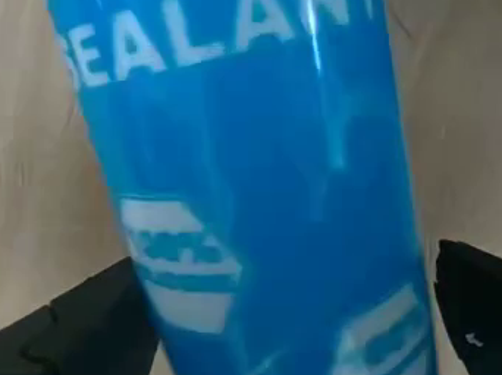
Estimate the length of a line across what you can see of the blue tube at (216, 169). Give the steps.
True size ~ 4.4 cm
Edges: (110, 186), (401, 140)
Apparent size = sqrt((401 - 110)**2 + (186 - 140)**2) = 295 px
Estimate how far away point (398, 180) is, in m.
0.070
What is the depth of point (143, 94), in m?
0.062
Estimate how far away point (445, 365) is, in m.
0.120
